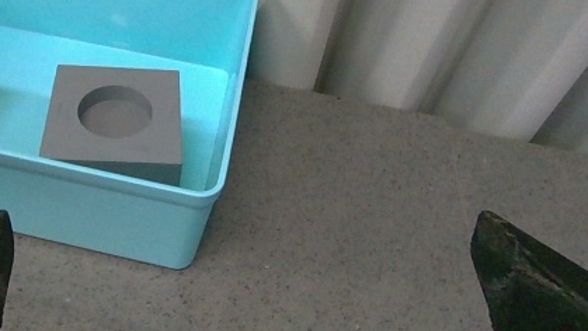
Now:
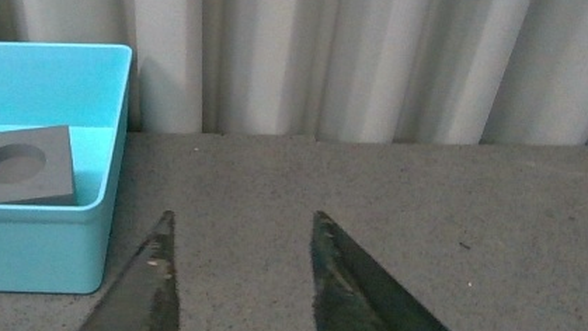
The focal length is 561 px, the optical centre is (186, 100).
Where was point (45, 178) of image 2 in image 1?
[151, 138]
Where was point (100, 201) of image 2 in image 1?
[219, 188]
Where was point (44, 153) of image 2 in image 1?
[150, 104]
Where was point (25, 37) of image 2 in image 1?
out of view
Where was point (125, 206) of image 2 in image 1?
hidden
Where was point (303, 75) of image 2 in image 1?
[451, 47]
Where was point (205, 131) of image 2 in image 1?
[318, 90]
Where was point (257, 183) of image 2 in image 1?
[375, 166]
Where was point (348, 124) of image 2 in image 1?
[486, 111]
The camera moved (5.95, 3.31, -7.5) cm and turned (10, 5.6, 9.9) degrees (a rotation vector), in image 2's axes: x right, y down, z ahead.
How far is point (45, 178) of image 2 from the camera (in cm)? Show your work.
Match in image 1: (151, 138)
Lens distortion: small
Corrected for the turn = (151, 138) rotated by (-10, -5.6, -9.9) degrees = (110, 250)
Shift in y = 250 − 178 = 72 px
Pixels from centre = 250 − 100 = 150 px
Depth = (focal length × move down − pixels from centre × move ahead) ÷ shift = (561 × 3.31 − 150 × (-7.5)) ÷ 72 = (1856.91 − (-1125)) ÷ 72 = 2981.91 ÷ 72 = 41.4 cm
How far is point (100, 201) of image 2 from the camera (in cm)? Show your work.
Match in image 1: (219, 188)
Lens distortion: small
Corrected for the turn = (219, 188) rotated by (-10, -5.6, -9.9) degrees = (188, 289)
Shift in x = 188 − 100 = 88 px
Pixels from centre = 188 − 186 = 2 px
Depth = (focal length × move right − pixels from centre × move ahead) ÷ shift = (561 × 5.95 − 2 × (-7.5)) ÷ 88 = (3337.95 − (-15)) ÷ 88 = 3352.95 ÷ 88 = 38.1 cm
